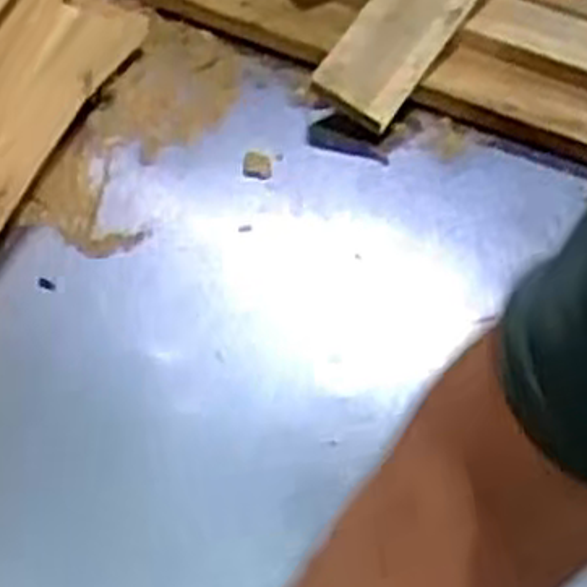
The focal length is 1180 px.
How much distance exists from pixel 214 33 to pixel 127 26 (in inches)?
3.04

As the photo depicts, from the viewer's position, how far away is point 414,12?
1.002 meters

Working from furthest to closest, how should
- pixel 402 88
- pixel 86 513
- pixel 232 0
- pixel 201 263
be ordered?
pixel 232 0 > pixel 402 88 > pixel 201 263 > pixel 86 513

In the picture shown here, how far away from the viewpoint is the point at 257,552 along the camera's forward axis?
2.269 feet

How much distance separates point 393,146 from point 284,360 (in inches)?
10.09

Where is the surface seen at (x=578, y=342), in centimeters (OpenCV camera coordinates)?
(8.6, 1.5, 35.0)

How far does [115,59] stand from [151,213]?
181 mm

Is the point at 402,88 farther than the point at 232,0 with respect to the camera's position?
No

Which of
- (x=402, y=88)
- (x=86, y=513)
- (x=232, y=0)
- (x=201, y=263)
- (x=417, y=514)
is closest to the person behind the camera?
(x=417, y=514)

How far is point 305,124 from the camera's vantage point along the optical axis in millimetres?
983

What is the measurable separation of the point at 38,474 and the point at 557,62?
1.841 ft

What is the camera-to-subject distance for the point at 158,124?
3.245 feet

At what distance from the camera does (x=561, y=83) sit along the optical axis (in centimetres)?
98.1

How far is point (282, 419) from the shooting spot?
2.514ft

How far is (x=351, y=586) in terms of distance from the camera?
1.214 feet

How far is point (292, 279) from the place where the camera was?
0.860 meters

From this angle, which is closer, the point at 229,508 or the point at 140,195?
the point at 229,508

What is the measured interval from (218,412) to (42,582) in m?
0.161

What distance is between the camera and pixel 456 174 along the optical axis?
945 millimetres

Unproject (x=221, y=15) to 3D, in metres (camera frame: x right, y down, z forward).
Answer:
(-0.064, -0.248, 1.064)

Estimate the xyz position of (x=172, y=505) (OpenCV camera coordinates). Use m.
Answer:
(-0.072, 0.127, 0.710)

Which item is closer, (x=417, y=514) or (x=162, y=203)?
(x=417, y=514)

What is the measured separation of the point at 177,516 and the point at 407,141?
0.411m
